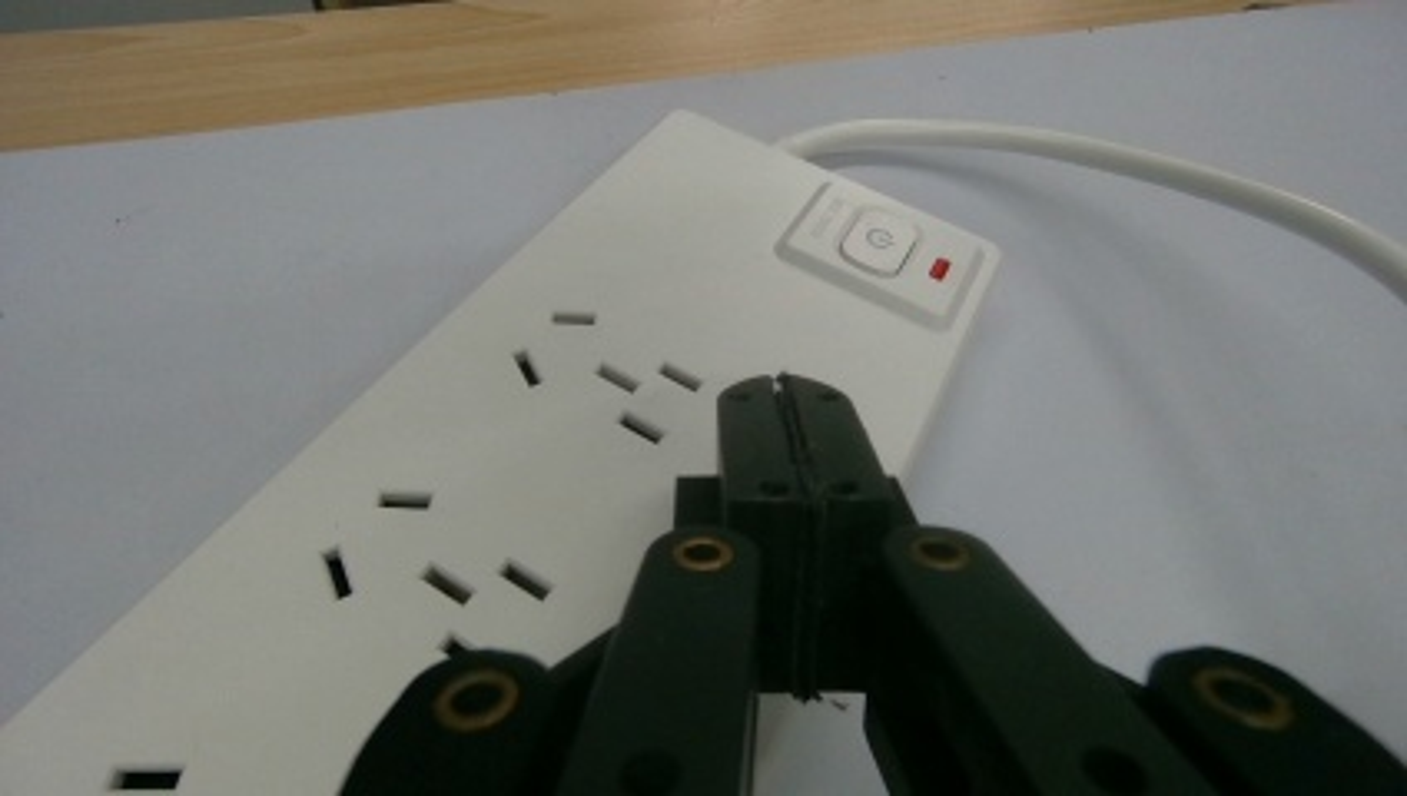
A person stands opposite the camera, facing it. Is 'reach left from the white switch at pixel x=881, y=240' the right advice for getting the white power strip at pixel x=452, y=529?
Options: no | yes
no
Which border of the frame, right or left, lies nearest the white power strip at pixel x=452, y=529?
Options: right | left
left
